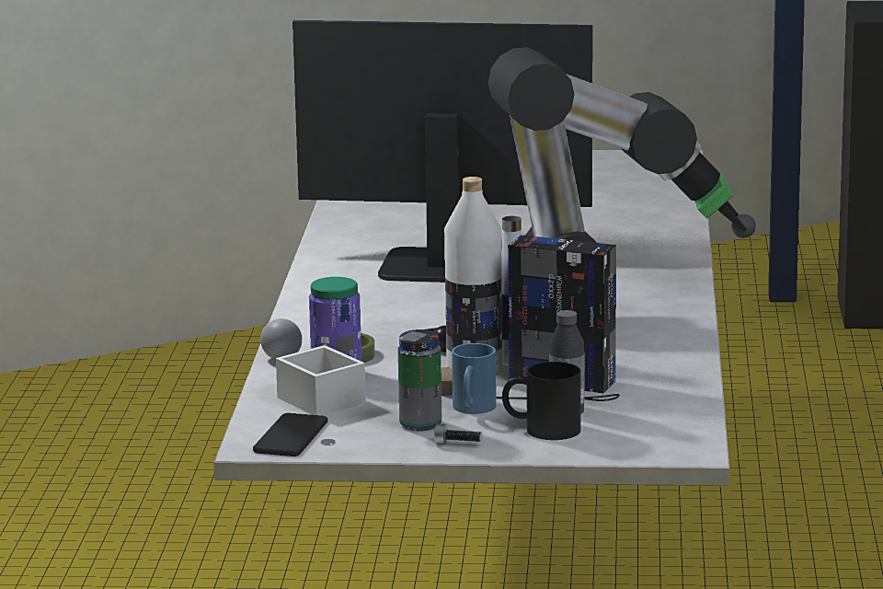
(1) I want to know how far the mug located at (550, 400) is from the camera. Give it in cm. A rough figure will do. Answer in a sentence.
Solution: I'd estimate 396 cm.
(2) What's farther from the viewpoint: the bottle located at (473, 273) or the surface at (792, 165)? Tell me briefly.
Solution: Looks like the surface at (792, 165).
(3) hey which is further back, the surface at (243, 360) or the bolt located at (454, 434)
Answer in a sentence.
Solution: The surface at (243, 360) lies farther out.
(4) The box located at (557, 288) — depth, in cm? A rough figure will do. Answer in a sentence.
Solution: It's 414 cm away.
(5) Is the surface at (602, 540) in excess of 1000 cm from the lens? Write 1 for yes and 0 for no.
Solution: 0
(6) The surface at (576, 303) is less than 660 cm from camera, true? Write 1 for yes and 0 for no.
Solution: 1
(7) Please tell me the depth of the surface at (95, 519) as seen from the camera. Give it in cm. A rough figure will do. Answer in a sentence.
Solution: It's roughly 586 cm from the lens.
